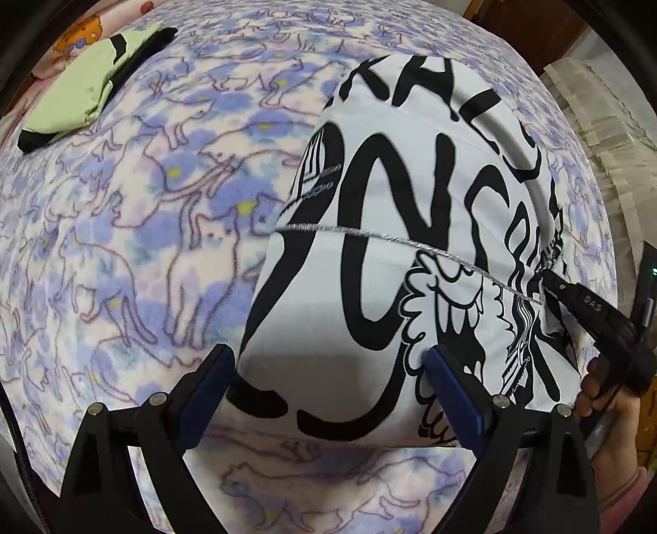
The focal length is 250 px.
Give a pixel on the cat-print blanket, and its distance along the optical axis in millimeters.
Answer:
(122, 247), 154 millimeters

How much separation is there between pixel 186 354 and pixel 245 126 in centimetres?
19.9

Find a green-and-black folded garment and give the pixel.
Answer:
(82, 78)

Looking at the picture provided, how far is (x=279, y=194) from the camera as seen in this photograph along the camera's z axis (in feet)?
0.613

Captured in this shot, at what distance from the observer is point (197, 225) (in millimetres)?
170

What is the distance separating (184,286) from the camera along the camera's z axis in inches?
6.34

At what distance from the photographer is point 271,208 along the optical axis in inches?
7.24

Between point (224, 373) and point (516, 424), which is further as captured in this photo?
point (224, 373)

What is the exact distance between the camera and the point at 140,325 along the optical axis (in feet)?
0.482

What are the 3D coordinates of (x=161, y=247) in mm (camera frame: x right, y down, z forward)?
(-126, -24, 161)

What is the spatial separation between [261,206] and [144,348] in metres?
0.141

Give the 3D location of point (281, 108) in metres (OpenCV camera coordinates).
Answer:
(-0.044, -0.168, 0.204)

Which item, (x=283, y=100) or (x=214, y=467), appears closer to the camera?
(x=214, y=467)

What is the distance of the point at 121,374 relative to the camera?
0.133m

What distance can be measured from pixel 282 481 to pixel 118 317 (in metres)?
0.173

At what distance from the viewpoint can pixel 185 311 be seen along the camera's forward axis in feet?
0.518

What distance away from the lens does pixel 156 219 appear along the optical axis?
0.164 m

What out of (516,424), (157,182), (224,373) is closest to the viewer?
(516,424)

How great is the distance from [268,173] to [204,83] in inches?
6.81

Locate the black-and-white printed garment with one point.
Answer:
(389, 254)
